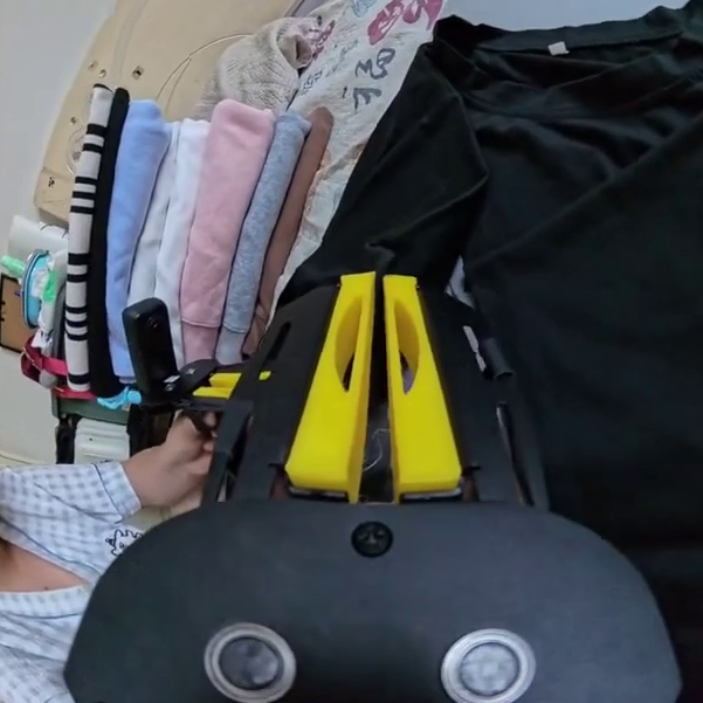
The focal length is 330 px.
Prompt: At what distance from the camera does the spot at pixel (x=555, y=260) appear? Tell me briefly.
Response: Around 20.2 centimetres.

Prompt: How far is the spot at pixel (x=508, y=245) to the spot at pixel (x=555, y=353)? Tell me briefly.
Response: Straight line: 9.2 centimetres.

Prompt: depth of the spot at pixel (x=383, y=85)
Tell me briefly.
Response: It's 45.8 centimetres away.

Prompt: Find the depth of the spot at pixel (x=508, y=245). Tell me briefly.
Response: It's roughly 23.1 centimetres from the lens.

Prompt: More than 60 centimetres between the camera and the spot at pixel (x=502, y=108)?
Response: no

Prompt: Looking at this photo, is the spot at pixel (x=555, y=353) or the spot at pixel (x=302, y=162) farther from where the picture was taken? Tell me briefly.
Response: The spot at pixel (x=302, y=162) is the farther one.

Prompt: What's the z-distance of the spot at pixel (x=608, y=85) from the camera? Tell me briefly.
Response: Depth: 15.1 centimetres.

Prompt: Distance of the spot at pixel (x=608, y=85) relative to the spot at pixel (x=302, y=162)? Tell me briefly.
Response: Estimated: 56.4 centimetres.

